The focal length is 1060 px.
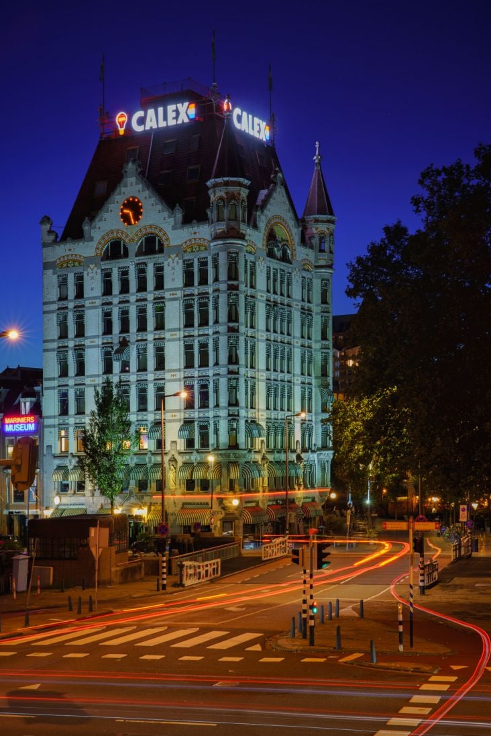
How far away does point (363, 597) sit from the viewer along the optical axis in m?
43.6

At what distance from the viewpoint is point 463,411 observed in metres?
39.8

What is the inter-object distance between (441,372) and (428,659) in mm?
15827

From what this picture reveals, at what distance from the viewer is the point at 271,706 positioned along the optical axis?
20579mm

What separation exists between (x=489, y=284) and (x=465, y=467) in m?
6.99

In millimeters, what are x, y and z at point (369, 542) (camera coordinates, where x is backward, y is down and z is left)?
(-78491, 12870, -9151)

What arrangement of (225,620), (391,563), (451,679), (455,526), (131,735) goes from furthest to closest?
(455,526), (391,563), (225,620), (451,679), (131,735)

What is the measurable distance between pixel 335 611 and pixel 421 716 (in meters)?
18.6

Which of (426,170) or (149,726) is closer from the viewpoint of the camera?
(149,726)

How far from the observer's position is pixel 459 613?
37279mm

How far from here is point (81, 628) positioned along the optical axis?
34.2 m

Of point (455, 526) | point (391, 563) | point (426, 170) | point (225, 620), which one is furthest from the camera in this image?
point (455, 526)

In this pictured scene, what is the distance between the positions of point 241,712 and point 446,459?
22048 mm

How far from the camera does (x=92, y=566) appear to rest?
1889 inches

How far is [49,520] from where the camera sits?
48304mm

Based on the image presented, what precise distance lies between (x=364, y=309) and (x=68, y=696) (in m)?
29.2

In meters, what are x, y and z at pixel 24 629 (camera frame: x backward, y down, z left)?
(-33.74, 8.31, 7.03)

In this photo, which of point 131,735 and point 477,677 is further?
point 477,677

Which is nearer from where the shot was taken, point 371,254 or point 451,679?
point 451,679

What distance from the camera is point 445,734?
58.8 feet

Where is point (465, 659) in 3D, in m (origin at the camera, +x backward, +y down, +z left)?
(-26.61, 7.29, -5.52)

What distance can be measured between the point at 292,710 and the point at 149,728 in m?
2.94

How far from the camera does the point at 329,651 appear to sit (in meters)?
27.9
